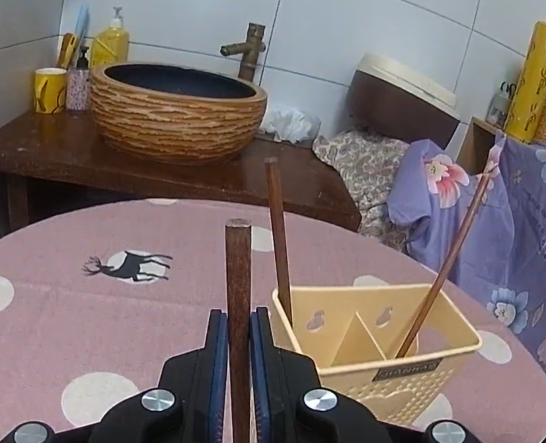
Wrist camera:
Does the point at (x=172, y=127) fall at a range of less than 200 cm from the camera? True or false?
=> true
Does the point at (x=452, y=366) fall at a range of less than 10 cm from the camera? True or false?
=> false
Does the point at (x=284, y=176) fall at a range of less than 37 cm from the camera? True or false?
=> false
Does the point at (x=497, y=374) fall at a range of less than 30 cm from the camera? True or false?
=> false
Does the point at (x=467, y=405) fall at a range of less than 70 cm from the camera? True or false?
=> true
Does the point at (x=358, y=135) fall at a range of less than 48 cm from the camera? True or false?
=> false
